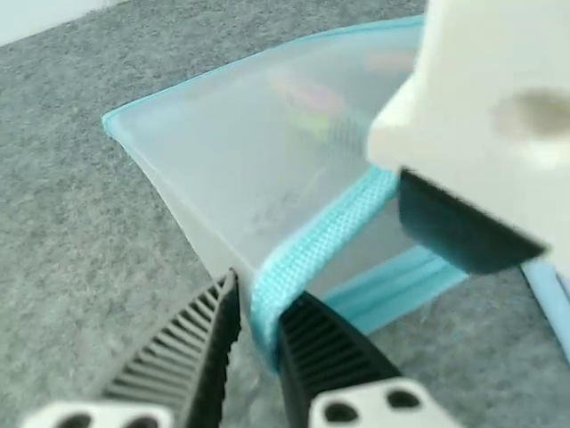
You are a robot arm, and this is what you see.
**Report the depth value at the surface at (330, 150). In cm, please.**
about 21.0 centimeters

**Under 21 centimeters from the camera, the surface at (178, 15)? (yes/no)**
no

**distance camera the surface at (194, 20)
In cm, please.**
about 28.8 centimeters

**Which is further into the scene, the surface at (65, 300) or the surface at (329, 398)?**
the surface at (65, 300)

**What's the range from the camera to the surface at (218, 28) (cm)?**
about 28.4 centimeters

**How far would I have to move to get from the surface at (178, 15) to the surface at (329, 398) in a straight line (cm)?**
about 29.4 centimeters

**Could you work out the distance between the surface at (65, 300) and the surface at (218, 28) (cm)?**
about 20.2 centimeters

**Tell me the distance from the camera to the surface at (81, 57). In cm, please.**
about 28.2 centimeters

